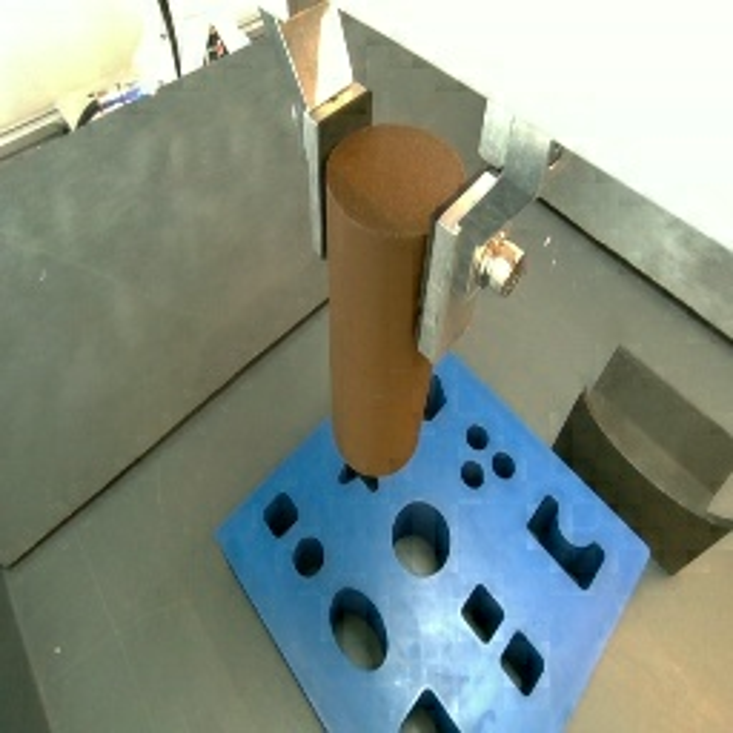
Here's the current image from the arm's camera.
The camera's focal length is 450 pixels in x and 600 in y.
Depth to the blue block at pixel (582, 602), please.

307 millimeters.

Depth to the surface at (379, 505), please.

340 millimeters.

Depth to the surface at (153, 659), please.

334 millimeters.

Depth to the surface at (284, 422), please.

435 millimeters.

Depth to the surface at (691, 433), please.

399 millimeters.

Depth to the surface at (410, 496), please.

343 millimeters.

